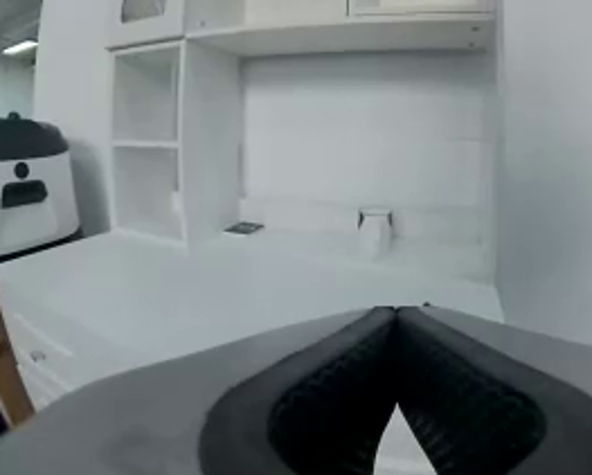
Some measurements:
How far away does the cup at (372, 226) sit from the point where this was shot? 28.2in
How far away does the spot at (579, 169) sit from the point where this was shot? 24.5in
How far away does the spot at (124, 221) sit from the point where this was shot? 38.7in
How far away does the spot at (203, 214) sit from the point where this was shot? 35.6in
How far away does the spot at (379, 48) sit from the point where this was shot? 29.2in
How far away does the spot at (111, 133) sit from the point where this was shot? 34.8in
